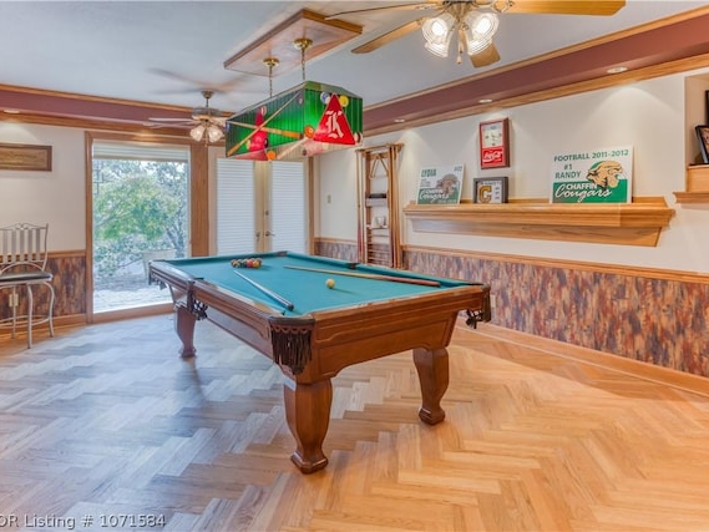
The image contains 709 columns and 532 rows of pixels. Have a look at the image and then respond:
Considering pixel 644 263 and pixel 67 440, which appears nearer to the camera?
pixel 67 440

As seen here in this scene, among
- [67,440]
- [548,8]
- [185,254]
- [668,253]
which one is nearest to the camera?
[548,8]

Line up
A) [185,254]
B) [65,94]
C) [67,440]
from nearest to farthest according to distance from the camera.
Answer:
[67,440]
[65,94]
[185,254]

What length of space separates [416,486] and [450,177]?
3.44 meters

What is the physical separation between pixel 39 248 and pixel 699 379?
6.01m

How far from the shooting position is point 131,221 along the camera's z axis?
5512 millimetres

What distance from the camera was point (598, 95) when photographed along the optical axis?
144 inches

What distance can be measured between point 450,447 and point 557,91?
3.06m

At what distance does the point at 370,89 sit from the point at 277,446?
3.52 metres

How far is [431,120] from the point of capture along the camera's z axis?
200 inches

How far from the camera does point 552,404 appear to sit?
307cm

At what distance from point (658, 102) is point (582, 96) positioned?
0.58 metres

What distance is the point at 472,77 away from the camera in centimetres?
415

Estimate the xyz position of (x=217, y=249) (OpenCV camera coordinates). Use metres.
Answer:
(-1.82, -0.22, 6.02)

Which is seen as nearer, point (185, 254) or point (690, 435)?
point (690, 435)

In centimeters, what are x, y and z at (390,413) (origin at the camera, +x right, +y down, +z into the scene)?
(23, 95, 296)

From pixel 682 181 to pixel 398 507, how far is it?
2.94 meters

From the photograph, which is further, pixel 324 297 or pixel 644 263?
pixel 644 263

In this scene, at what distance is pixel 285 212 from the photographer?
660 centimetres

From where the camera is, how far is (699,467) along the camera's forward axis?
92.0 inches

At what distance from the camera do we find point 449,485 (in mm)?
2181

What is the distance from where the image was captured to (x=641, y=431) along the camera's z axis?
2.70 meters

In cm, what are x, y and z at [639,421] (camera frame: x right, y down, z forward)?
(173, 95, 282)
